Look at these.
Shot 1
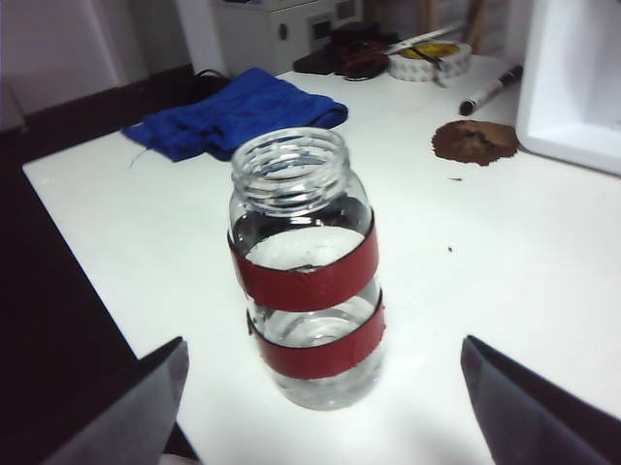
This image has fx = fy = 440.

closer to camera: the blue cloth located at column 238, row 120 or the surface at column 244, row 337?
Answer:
The surface at column 244, row 337
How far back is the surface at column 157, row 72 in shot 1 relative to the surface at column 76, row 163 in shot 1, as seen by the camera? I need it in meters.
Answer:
About 3.166 meters
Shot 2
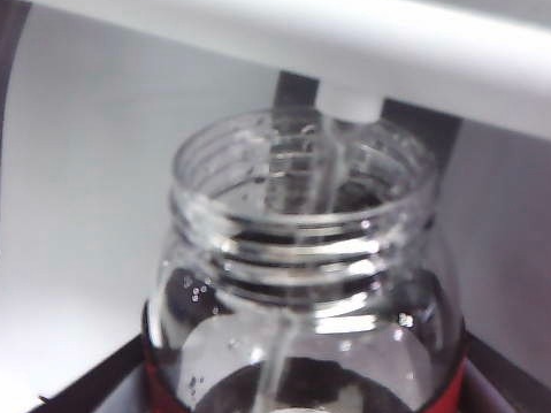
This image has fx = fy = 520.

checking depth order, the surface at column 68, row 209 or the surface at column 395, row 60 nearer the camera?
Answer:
The surface at column 395, row 60
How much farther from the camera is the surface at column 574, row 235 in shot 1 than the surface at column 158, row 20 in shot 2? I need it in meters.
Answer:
0.222 meters
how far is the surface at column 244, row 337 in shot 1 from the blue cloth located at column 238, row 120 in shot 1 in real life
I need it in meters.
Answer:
About 0.263 meters
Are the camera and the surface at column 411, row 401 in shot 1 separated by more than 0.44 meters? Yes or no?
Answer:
No
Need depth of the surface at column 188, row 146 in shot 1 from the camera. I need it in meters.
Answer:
About 0.491 meters
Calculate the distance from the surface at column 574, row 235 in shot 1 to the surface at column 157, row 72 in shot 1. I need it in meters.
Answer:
About 3.928 meters
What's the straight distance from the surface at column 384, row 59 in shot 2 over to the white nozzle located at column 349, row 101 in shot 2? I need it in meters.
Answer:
About 0.009 meters
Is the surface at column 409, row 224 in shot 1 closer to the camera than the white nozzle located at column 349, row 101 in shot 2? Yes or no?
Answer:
No
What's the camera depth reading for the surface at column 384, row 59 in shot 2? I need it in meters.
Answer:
About 0.078 meters
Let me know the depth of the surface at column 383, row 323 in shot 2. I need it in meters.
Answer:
About 0.083 meters
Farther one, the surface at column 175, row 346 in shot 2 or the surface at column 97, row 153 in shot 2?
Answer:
The surface at column 97, row 153 in shot 2
